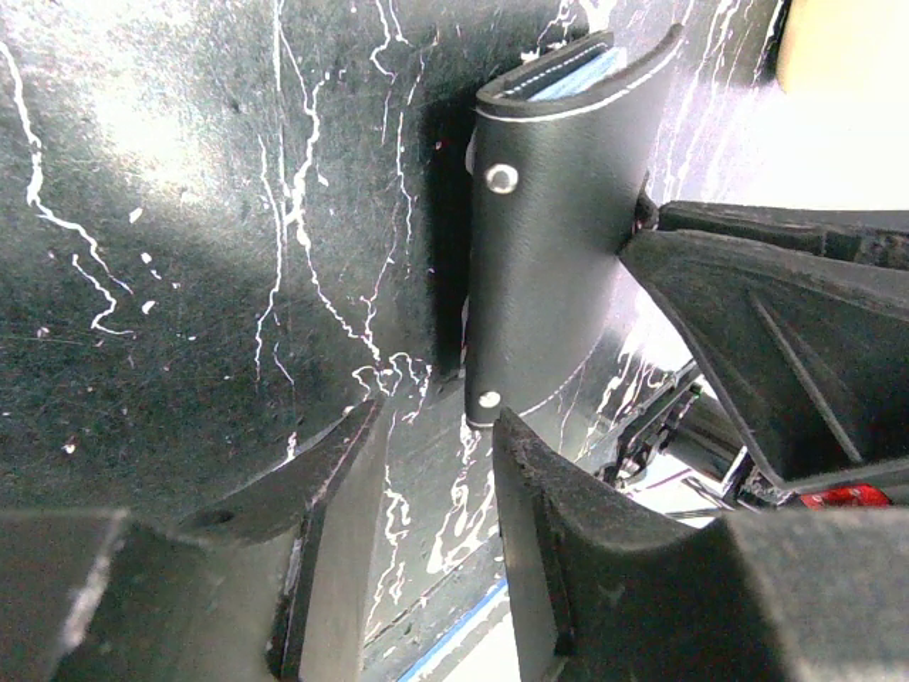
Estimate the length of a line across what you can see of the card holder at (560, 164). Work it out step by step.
Real size ≈ 11.4 cm
Edges: (485, 426), (587, 37)
Apparent size = sqrt((587 - 485)^2 + (426 - 37)^2) = 402 px
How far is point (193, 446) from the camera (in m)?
0.12
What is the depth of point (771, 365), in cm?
14.7
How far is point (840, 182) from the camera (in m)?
0.57
